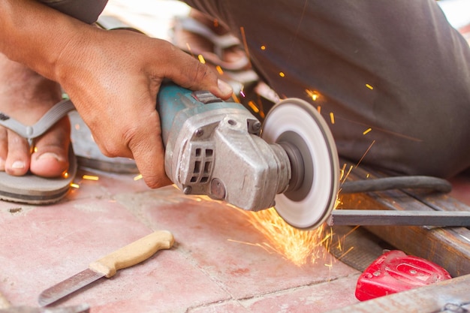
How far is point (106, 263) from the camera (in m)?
0.81
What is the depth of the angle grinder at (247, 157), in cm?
80.7
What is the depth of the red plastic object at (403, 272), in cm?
80.0
